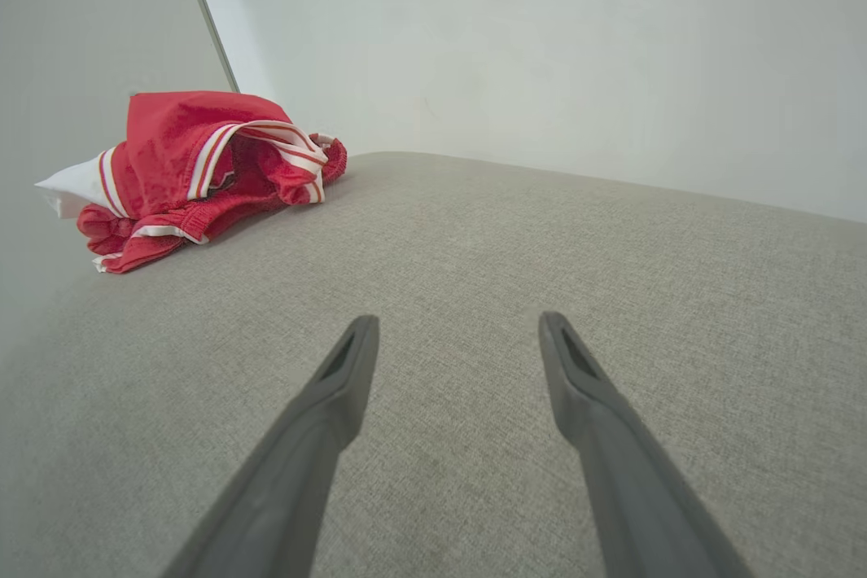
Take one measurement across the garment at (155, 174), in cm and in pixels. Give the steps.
True size ≈ 23.1 cm
Edges: (56, 210), (294, 124)
Size in the image = √((294 − 56)² + (210 − 124)²) = 253 px
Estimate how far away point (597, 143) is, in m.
0.539
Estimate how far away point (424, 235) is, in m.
0.291
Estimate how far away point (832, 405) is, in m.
0.143
